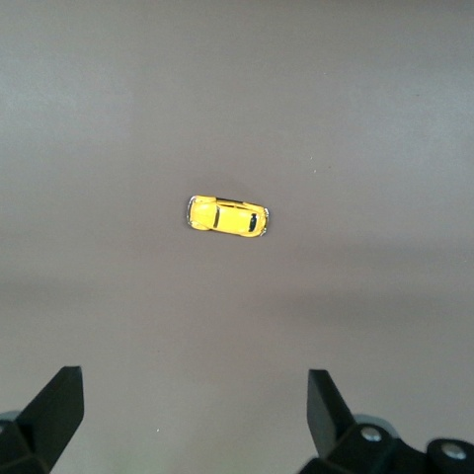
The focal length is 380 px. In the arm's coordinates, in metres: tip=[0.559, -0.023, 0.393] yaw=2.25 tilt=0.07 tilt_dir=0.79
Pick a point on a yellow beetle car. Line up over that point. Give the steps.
Yellow beetle car: pixel (208, 212)
Going straight down, the gripper lands at: (211, 229)
Offset right in the picture ~ -0.002 m
Offset up in the picture ~ 0.027 m
Picture right, in the arm's axes = (cos(yaw), sin(yaw)) = (cos(2.25), sin(2.25)) = (-0.628, 0.778)
Picture up, in the arm's axes = (-sin(yaw), cos(yaw)) = (-0.778, -0.628)
Move = offset right * picture right + offset up * picture up = -0.002 * (-0.628, 0.778) + 0.027 * (-0.778, -0.628) = (-0.020, -0.019) m
New position = tip + move = (0.559, -0.023) + (-0.020, -0.019) = (0.539, -0.042) m
Length of the move = sqrt((-0.020)**2 + (-0.019)**2) = 0.028 m
Lined up before moving (within 0.02 m)? 0.028 >= 0.02, so no
